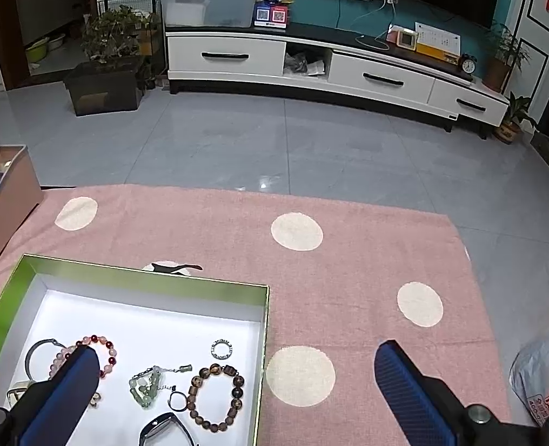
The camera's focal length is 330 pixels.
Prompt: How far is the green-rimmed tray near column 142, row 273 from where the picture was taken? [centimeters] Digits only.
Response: 30.0

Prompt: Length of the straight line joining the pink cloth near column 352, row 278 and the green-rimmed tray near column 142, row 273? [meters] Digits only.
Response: 0.258

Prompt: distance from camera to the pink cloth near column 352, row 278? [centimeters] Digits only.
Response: 41.9

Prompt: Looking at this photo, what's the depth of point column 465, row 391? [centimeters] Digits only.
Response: 31.8

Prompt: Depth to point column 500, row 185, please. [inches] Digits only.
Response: 60.6

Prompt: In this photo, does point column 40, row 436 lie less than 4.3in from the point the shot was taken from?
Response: Yep

